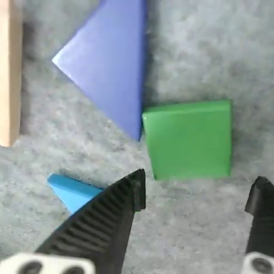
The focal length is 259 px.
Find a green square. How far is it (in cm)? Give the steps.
Position in the image: (188, 138)
Endpoints: (146, 145), (231, 137)
Apparent span = √((231 - 146)² + (145 - 137)²) = 85 px
Real span ≈ 3.4 cm
Distance from the camera = focal length × real span / apparent span = 259 × 3.4 / 85 = 10.4 cm
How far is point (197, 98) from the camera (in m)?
0.105
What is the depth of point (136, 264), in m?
0.174
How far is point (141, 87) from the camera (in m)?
0.098
